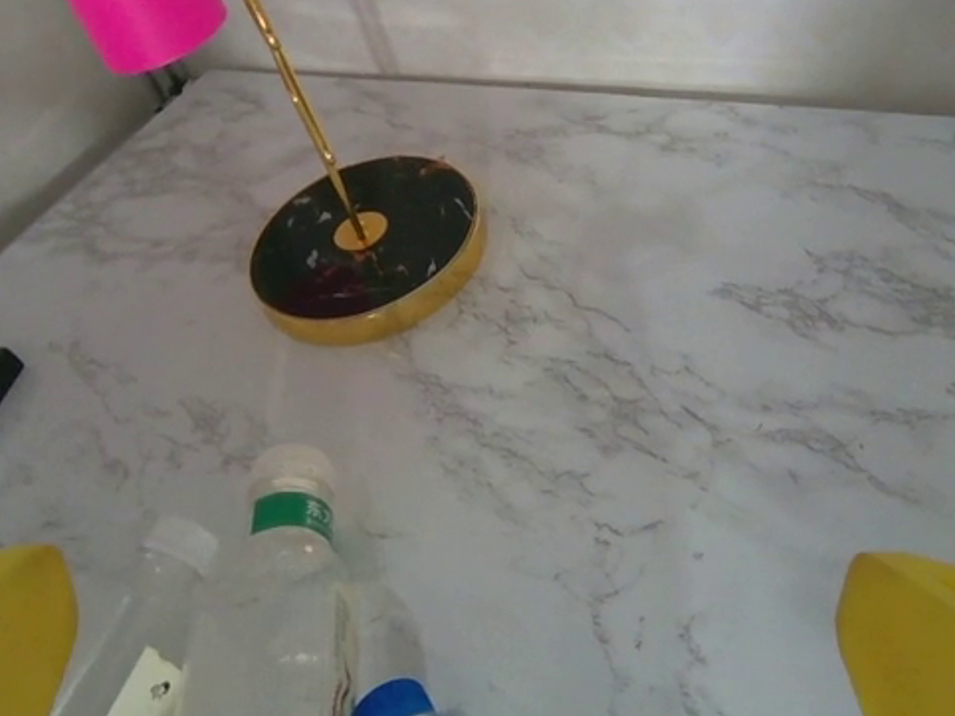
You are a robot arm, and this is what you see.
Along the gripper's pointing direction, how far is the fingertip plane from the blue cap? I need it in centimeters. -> 12.2
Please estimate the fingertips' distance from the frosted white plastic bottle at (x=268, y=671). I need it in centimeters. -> 21.5
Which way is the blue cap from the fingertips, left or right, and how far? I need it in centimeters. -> left by 2.1
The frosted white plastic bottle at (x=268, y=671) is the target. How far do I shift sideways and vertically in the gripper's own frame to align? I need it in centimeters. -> left by 6.6, then down by 16.4
